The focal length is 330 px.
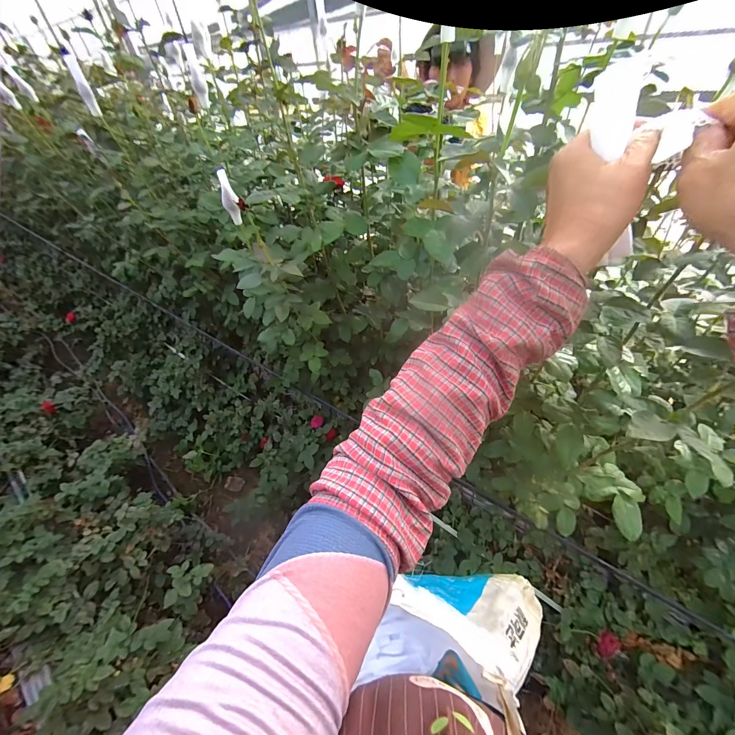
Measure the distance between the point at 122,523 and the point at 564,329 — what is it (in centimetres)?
150.9

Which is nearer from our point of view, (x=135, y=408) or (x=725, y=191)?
(x=725, y=191)

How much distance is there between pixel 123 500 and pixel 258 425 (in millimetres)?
575

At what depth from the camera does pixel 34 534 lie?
1160 mm

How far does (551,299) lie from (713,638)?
3.592 ft

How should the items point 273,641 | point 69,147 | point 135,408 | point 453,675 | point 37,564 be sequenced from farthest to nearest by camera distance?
point 135,408 → point 69,147 → point 37,564 → point 453,675 → point 273,641

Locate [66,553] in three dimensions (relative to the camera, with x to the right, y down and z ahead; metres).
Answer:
(-1.033, 0.638, 1.121)

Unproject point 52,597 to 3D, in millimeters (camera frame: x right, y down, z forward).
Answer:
(-955, 697, 990)

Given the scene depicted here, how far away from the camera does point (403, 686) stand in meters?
0.270

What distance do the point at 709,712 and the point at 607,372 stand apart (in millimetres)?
952

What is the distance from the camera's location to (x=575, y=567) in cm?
94.5

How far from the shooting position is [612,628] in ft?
2.894

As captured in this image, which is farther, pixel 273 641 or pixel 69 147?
pixel 69 147

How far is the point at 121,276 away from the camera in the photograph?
78.59 inches

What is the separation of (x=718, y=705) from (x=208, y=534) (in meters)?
1.599

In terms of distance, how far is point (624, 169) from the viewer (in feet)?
0.831

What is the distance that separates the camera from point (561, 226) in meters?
0.269

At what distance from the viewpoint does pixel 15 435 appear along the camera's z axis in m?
1.651

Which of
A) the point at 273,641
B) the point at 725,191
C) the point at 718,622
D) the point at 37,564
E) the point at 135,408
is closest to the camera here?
the point at 273,641

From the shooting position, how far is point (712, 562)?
0.664 metres

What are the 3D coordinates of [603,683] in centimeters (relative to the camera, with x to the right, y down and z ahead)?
(58.3, 78.2, 80.9)

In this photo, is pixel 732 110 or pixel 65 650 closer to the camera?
pixel 732 110

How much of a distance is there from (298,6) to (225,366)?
65.61 inches
